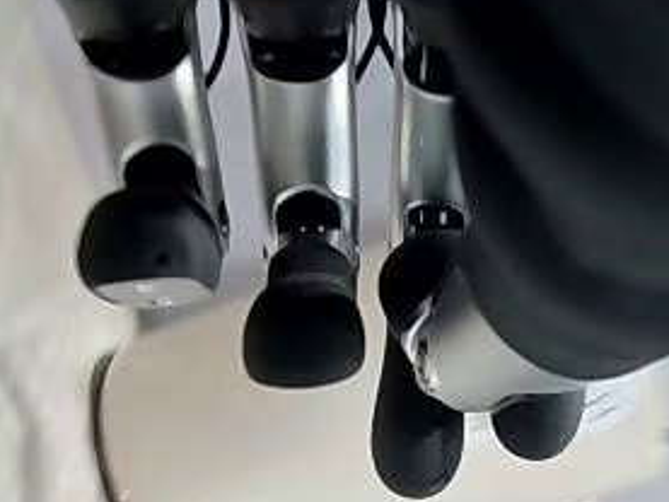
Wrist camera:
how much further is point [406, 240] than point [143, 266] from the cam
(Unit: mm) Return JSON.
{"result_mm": 23}

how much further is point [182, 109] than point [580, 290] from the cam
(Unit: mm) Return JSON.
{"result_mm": 56}

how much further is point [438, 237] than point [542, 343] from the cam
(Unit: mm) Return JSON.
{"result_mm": 57}

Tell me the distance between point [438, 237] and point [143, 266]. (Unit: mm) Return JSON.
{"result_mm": 51}

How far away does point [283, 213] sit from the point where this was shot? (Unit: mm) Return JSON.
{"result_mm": 154}

